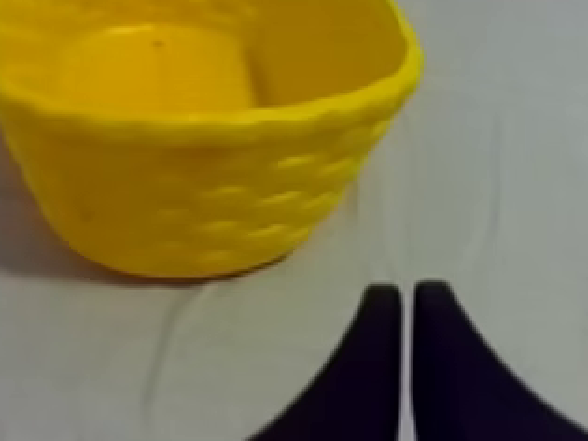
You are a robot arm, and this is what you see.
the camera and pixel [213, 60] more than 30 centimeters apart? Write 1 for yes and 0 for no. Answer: 1
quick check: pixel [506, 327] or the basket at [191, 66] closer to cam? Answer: pixel [506, 327]
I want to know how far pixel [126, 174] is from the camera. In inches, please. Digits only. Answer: 10.8
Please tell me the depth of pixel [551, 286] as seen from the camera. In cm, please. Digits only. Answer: 38.9
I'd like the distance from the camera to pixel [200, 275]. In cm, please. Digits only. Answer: 34.4
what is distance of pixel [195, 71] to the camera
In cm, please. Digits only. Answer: 45.0
